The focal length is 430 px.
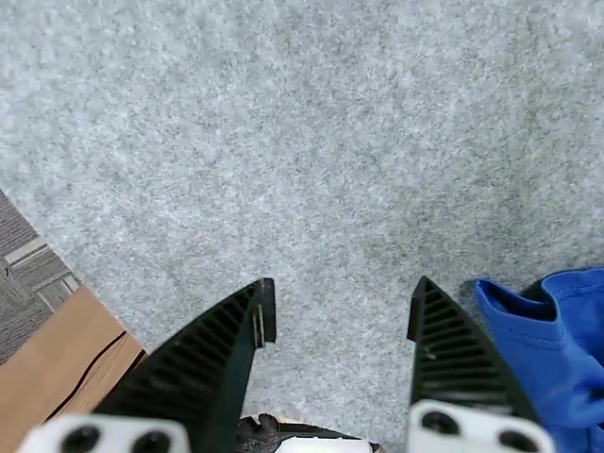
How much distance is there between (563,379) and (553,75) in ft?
0.499

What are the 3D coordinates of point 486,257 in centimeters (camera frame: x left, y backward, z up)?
(-10.5, -23.1, -1.9)

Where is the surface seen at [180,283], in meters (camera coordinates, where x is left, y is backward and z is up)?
(0.061, -0.239, -0.034)

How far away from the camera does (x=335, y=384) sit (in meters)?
0.261

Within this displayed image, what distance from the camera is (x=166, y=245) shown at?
231mm

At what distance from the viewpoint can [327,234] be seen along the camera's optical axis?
22.7 centimetres

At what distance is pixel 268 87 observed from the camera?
0.658 feet

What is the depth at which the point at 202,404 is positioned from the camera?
8.4cm

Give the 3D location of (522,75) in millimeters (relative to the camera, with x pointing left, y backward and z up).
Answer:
(-106, -198, 68)

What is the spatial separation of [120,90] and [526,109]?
0.191 m

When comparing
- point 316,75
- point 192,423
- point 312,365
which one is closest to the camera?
point 192,423

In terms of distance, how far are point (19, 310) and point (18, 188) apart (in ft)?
2.980

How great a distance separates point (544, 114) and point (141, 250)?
21.3 centimetres

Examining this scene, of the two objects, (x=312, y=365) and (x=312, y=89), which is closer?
(x=312, y=89)

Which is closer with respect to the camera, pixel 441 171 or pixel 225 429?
pixel 225 429

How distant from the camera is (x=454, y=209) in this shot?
222 millimetres

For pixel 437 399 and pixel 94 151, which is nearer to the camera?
pixel 437 399

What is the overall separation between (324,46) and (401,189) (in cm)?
7.8

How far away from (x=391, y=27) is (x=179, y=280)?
0.166m

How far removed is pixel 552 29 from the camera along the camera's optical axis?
191 mm

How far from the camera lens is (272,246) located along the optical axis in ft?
0.755

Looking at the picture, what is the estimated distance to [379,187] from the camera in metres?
0.217

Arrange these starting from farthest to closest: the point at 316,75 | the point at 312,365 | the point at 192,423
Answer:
the point at 312,365 → the point at 316,75 → the point at 192,423
